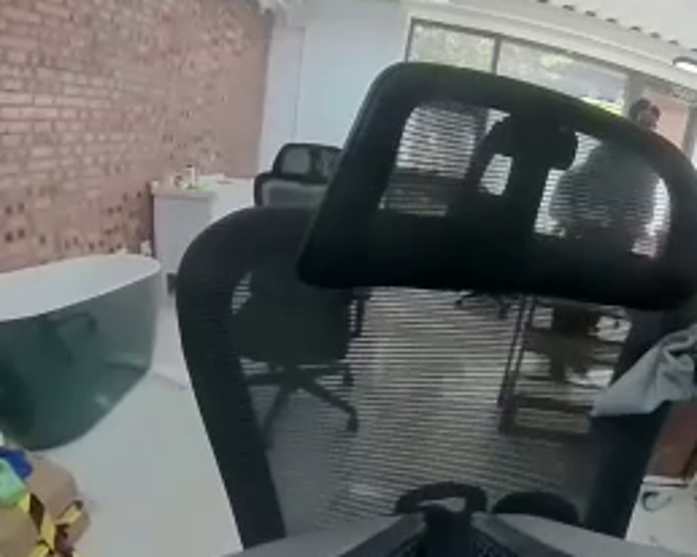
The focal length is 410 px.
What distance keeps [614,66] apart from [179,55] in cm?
385.5

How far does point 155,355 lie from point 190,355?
2.012 meters

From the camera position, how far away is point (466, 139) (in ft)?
0.788

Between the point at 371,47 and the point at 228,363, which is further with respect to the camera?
the point at 371,47

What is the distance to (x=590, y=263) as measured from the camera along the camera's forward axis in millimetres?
261

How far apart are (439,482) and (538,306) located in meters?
0.179

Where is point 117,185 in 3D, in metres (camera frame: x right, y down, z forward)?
(-1.348, -0.533, 2.310)

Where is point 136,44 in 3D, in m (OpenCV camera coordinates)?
(-1.267, -1.318, 2.163)

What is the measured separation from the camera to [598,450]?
1.110 ft

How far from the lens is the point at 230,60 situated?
127.23 inches

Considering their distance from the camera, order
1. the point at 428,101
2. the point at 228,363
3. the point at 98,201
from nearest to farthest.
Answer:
1. the point at 428,101
2. the point at 228,363
3. the point at 98,201

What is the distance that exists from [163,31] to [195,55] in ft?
1.337

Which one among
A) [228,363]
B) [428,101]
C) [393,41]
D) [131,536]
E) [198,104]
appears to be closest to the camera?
[428,101]

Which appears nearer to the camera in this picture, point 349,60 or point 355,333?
point 355,333

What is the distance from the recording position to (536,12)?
10.212 feet

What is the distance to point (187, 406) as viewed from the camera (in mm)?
1703

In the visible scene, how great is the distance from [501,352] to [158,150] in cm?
283.3

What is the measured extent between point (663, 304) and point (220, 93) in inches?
139.43

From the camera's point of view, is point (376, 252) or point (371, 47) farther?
point (371, 47)

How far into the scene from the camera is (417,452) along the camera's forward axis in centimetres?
32.1

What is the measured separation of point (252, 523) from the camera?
30.5cm

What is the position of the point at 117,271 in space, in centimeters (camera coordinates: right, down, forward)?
(-102.3, -3.4, 177.7)

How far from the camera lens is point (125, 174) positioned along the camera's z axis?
2.362 metres
